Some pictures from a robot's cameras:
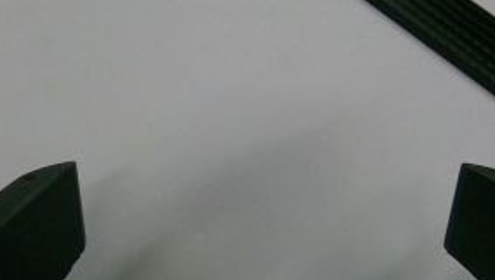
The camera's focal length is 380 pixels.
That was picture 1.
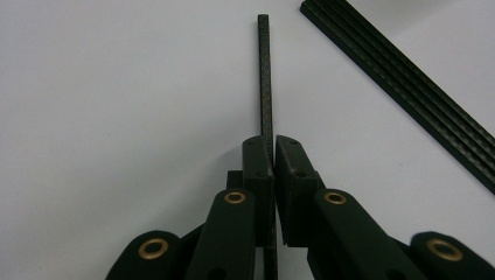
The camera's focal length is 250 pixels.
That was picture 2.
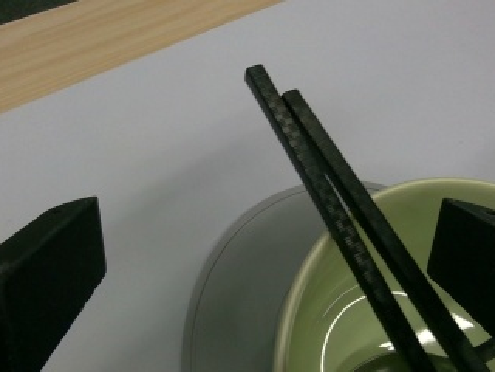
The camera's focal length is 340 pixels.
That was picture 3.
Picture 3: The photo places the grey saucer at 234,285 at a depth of 151 millimetres.
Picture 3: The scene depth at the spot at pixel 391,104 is 211 millimetres.
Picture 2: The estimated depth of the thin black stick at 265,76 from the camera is 128 millimetres.
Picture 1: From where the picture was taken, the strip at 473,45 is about 161 millimetres away.
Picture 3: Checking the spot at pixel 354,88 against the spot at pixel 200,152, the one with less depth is the spot at pixel 200,152.
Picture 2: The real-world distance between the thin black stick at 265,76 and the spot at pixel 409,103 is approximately 74 millimetres.
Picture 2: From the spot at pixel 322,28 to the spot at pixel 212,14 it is 64 millimetres.
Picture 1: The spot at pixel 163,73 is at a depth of 144 millimetres.
